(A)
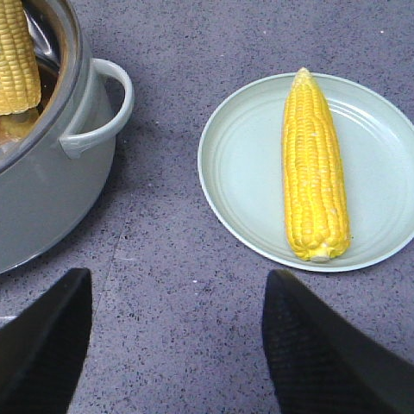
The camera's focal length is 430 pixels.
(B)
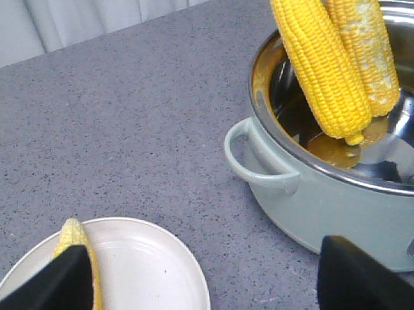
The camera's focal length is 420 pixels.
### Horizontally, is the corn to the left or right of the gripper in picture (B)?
right

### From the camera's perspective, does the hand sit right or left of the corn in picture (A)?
left

